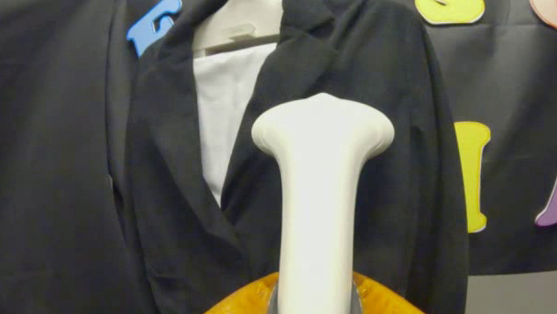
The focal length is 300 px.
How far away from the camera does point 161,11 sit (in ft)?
2.839

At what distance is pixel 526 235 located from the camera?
558 millimetres

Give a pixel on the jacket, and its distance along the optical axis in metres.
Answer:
(356, 91), 0.267 metres

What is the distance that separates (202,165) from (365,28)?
0.248 meters

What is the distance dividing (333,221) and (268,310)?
0.052 meters

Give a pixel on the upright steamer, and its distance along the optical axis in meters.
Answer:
(318, 235), 0.118 meters

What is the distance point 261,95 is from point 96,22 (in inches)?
40.73

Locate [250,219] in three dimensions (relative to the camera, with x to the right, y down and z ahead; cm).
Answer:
(-3.0, 7.4, 29.9)

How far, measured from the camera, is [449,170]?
0.824 feet

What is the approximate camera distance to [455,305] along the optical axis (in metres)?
0.242

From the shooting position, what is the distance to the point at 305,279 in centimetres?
10.7

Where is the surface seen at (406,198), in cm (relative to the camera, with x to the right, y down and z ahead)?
(11.8, 4.5, 25.5)

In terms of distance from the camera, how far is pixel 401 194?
254 millimetres

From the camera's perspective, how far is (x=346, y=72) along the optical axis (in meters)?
0.273

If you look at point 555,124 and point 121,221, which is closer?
point 555,124

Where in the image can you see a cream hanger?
[246,11]

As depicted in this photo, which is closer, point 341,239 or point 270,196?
point 341,239

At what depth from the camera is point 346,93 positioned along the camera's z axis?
270 millimetres

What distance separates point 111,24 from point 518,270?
170.3 centimetres
